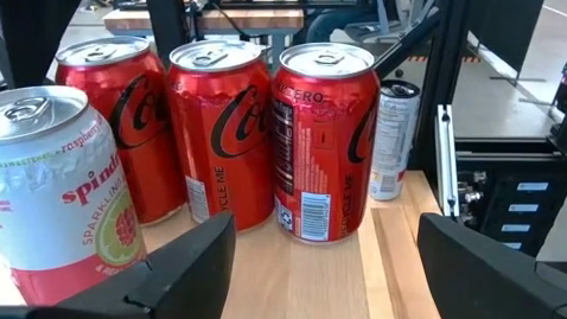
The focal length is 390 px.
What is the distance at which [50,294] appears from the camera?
0.189 meters

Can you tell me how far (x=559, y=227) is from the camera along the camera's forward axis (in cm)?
168.3

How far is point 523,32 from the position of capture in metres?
3.048

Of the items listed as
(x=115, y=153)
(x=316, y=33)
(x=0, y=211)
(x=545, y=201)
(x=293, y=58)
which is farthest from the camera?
(x=316, y=33)

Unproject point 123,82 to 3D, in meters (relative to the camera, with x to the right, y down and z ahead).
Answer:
(-0.092, -0.044, 0.224)

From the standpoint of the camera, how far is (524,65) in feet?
10.806

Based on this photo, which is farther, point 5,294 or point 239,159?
point 5,294

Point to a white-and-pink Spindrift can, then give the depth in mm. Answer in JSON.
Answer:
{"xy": [39, 185], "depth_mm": 159}

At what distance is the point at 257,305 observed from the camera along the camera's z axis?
226 mm

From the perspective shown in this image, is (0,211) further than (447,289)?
Yes

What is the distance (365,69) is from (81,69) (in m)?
0.157

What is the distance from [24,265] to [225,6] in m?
1.585

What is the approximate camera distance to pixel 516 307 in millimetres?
66

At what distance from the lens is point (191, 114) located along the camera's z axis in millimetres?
220

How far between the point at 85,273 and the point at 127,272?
0.142m

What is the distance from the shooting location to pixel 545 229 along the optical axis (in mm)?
624

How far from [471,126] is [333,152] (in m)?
2.554

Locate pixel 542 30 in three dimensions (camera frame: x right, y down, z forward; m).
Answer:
(2.590, -1.293, 3.729)
